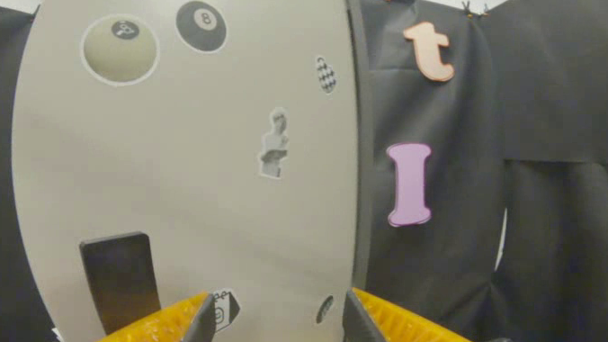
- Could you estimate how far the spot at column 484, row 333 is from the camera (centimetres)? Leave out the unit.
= 92.4
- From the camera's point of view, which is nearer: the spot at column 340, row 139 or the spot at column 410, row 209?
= spot at column 340, row 139
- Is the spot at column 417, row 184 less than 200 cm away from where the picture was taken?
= Yep
